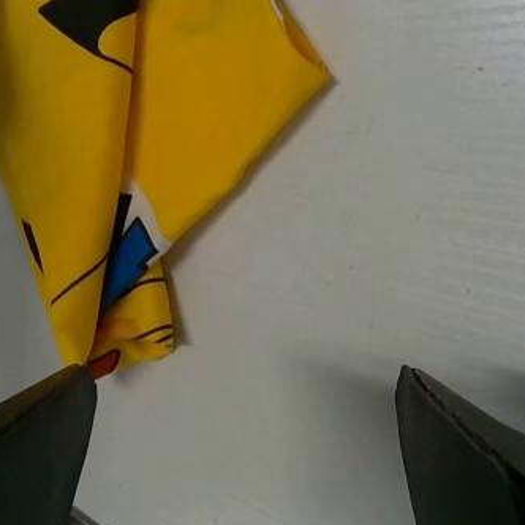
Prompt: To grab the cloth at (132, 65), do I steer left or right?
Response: left

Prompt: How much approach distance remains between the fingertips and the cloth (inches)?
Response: 5.7 inches

